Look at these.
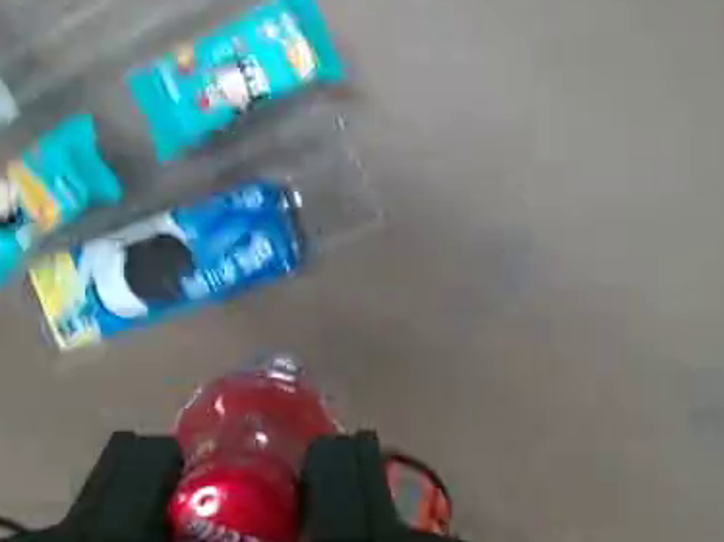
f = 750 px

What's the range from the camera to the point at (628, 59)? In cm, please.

52.1 cm

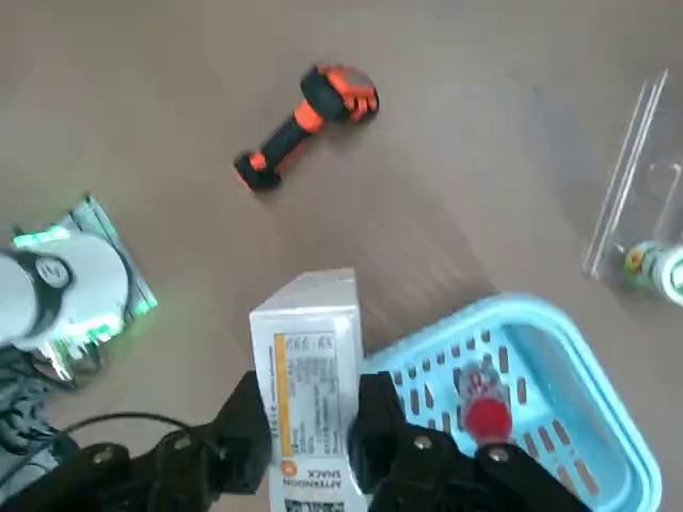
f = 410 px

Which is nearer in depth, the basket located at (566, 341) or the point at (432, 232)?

the basket located at (566, 341)

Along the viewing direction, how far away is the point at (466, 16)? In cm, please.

49.5 cm

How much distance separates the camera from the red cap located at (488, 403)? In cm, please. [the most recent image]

42.6 cm

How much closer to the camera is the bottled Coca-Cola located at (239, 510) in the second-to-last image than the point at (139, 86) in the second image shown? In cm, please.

47.8 cm

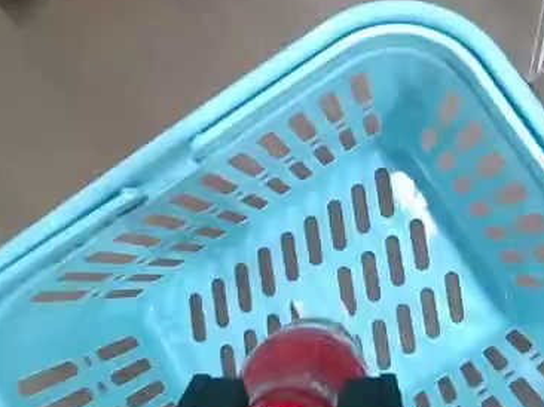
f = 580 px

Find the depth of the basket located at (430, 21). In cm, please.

25.8 cm

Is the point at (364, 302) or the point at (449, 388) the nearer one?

the point at (449, 388)

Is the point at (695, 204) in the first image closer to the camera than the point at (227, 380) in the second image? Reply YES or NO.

YES

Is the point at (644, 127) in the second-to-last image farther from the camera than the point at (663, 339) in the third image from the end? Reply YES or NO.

NO

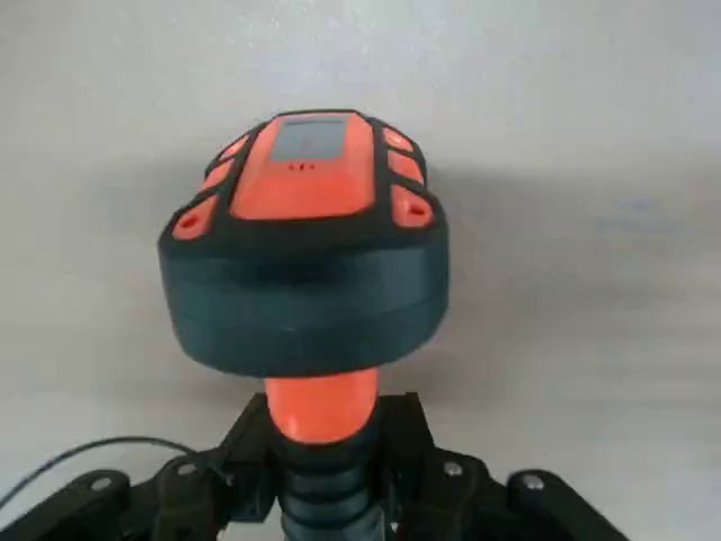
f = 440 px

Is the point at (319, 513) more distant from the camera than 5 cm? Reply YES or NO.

YES

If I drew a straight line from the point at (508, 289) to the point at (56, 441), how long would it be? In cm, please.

24.0 cm

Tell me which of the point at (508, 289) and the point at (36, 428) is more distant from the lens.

the point at (36, 428)

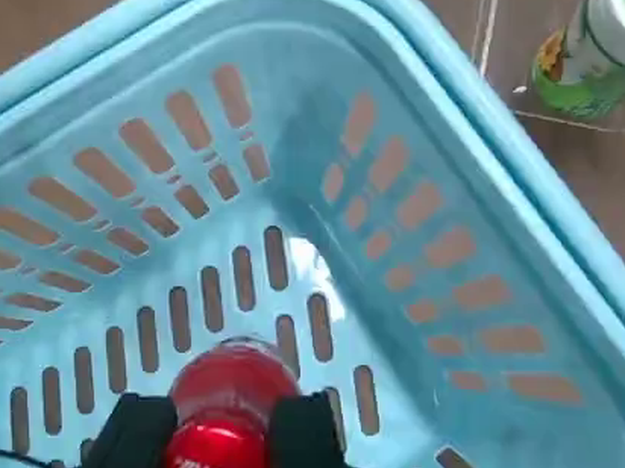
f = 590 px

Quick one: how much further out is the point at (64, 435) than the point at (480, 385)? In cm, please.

5.5 cm

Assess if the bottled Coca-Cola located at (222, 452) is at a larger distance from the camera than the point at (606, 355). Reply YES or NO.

NO

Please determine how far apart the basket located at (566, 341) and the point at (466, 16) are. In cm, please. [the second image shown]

39.5 cm

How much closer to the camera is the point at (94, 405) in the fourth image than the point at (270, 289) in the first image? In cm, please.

35.4 cm

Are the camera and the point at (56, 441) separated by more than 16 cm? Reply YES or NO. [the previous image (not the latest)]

YES

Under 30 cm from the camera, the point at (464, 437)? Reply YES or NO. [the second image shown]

NO

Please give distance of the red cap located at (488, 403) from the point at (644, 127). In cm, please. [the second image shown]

36.1 cm

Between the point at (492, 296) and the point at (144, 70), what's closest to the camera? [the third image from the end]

the point at (492, 296)

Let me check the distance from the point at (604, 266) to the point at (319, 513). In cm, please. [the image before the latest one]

15.3 cm

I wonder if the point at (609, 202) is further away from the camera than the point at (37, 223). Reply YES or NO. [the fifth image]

YES

